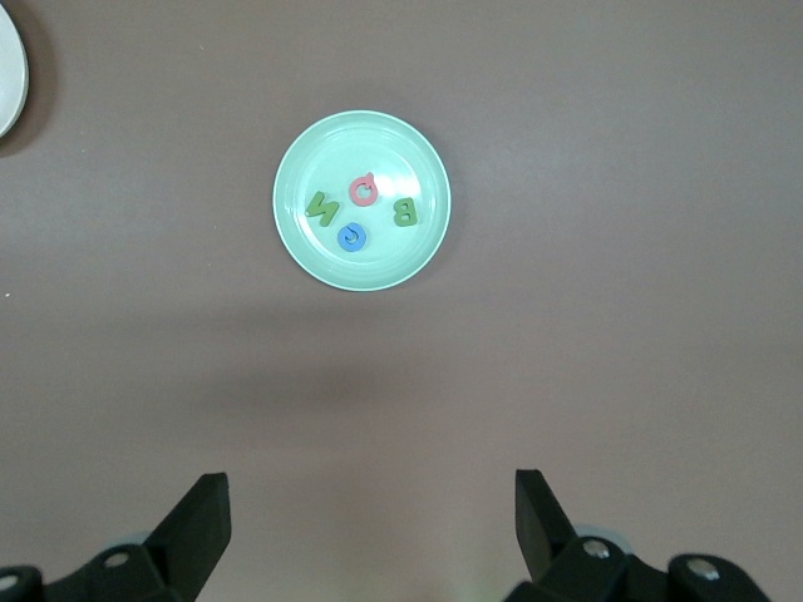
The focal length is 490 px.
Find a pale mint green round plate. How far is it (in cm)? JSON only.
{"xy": [353, 144], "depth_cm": 55.0}
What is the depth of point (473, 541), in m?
0.62
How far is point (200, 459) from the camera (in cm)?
61.2
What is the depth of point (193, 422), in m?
0.60
